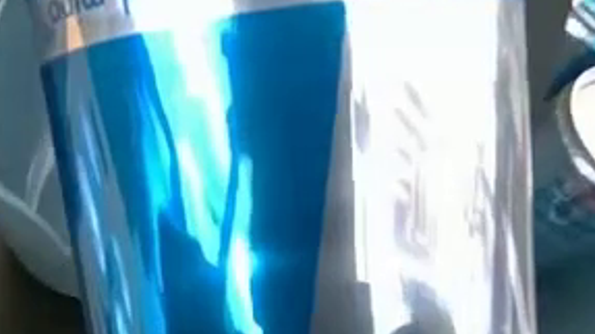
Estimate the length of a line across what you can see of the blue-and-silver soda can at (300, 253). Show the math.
Actual size ~ 4.8 cm
Endpoints: (79, 263), (532, 244)
Apparent size = sqrt((532 - 79)**2 + (263 - 244)**2) = 453 px
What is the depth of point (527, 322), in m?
0.07
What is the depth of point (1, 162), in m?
0.29
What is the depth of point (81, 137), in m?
0.07
